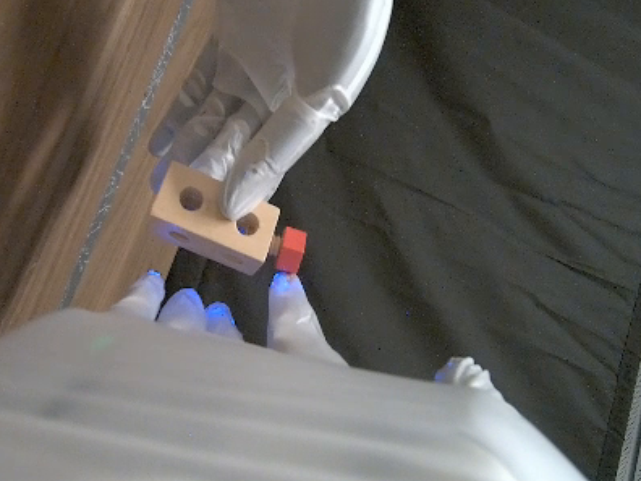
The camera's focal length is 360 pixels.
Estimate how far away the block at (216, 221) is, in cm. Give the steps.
Real span ≈ 5.5 cm
Edges: (156, 194), (271, 246)
Span in pixels = √((271 − 156)² + (246 − 194)²) = 126 px
Distance = focal length × real span / span in pixels = 360 × 5.5 / 126 = 15.7 cm
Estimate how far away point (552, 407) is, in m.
0.61
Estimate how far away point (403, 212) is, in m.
0.64
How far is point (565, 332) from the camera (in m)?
0.63
